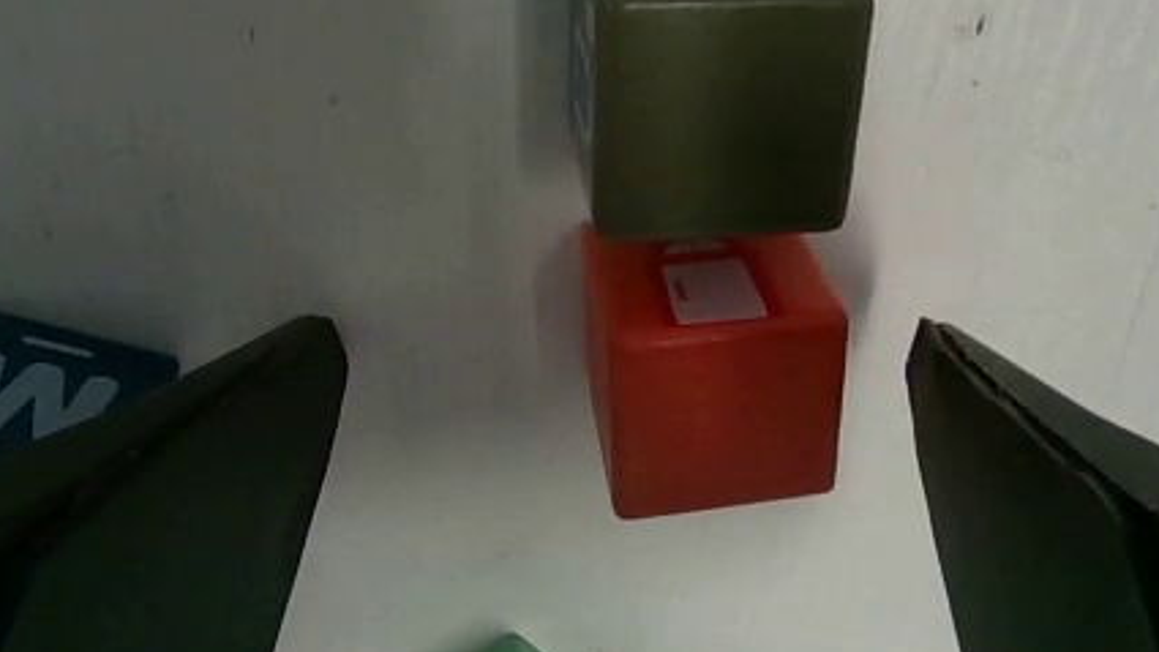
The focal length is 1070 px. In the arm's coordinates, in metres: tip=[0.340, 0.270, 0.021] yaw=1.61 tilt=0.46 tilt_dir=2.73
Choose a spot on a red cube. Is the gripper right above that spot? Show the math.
Red cube: at (718, 339)
Where the gripper would land: (623, 345)
Error right in the picture ~ 0.008 m
Error up in the picture ~ 0.013 m
Picture right, in the arm's axes = (cos(yaw), sin(yaw)) = (cos(1.61), sin(1.61)) = (-0.039, 0.999)
Picture up, in the arm's axes = (-sin(yaw), cos(yaw)) = (-0.999, -0.039)
Move = error right * picture right + error up * picture up = 0.008 * (-0.039, 0.999) + 0.013 * (-0.999, -0.039) = (-0.013, 0.007) m
Target = tip + move = (0.340, 0.270) + (-0.013, 0.007) = (0.327, 0.277) m
Distance to move = sqrt((-0.013)**2 + 0.007**2) = 0.015 m
Lined up (within 0.02 m)? 0.015 < 0.02, so yes
